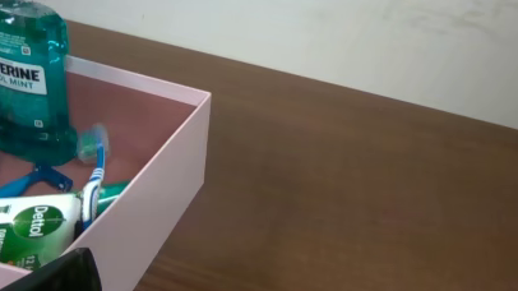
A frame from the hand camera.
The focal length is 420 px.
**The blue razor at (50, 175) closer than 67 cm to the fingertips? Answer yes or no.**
yes

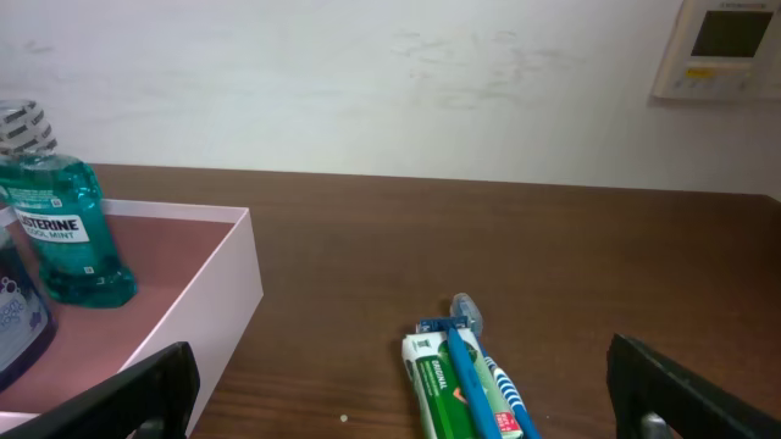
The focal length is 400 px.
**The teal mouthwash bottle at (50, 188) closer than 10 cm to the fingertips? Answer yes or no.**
no

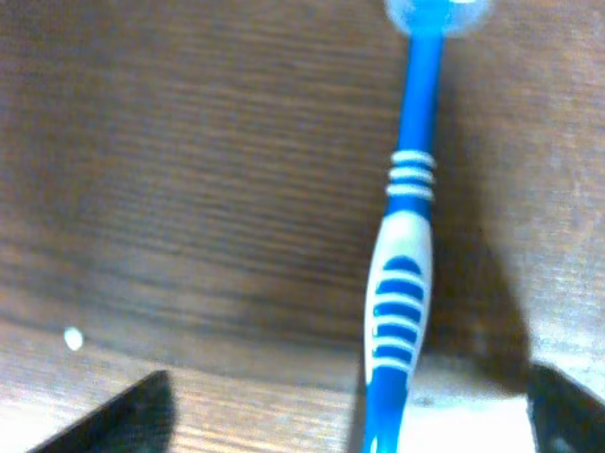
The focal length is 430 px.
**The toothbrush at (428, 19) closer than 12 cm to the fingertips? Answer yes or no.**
yes

